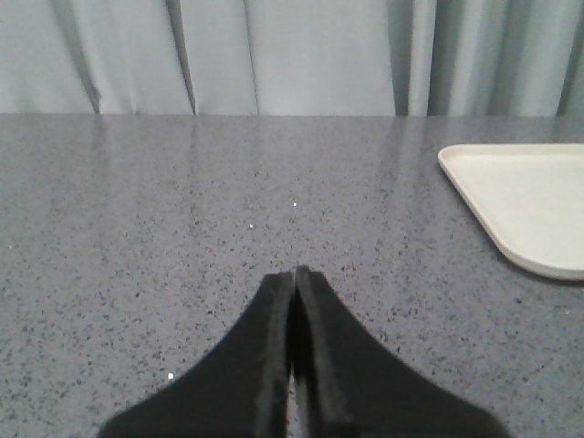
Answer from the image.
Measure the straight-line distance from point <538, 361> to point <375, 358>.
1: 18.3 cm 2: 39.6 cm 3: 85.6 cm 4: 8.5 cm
1
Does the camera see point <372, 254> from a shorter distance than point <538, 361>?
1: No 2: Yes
1
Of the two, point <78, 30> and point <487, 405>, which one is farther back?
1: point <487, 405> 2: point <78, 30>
2
